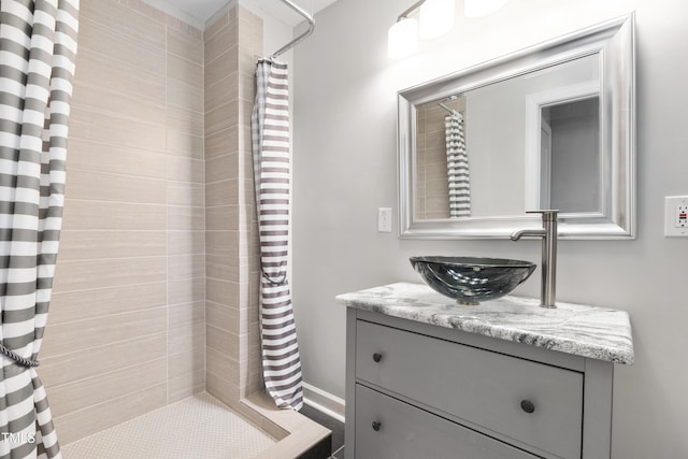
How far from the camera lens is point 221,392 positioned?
1842mm

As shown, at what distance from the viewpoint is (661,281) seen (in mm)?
945

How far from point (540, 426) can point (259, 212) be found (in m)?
1.44

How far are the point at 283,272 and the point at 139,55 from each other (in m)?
1.37

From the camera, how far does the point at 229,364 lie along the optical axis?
1783 millimetres

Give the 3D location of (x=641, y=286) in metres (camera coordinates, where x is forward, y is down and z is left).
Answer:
(0.98, 0.17, -0.90)

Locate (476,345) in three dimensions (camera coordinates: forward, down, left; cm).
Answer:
(85, 31, -35)

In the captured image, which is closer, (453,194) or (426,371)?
(426,371)

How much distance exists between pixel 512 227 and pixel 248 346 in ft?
4.73

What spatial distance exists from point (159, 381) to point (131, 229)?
85cm

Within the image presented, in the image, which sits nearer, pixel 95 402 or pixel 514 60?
pixel 514 60

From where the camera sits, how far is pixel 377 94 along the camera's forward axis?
5.22 feet

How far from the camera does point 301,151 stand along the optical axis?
1.95 m

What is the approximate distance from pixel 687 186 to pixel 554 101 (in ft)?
1.49

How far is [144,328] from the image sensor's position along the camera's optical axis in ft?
5.66

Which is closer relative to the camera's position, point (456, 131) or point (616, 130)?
point (616, 130)

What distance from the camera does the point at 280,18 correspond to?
191 centimetres

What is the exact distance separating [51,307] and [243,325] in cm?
84

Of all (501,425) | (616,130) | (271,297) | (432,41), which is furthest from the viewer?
(271,297)

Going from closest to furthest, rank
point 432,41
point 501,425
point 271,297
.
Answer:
point 501,425 → point 432,41 → point 271,297

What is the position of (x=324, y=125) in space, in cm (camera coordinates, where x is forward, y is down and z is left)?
(182, -59, 11)

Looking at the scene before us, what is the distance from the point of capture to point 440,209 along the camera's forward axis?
1389mm

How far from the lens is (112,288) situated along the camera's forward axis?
5.29 feet
